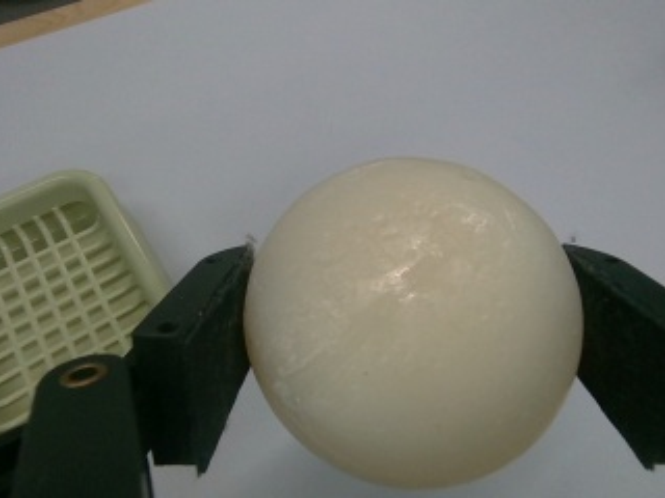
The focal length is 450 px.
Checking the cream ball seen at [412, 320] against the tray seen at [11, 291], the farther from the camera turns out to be the tray.
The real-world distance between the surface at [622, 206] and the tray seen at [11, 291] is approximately 29.8 cm.
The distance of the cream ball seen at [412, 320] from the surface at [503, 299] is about 1.6 cm.
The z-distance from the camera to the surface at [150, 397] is 7.0 cm.
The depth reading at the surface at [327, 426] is 7.2 cm.
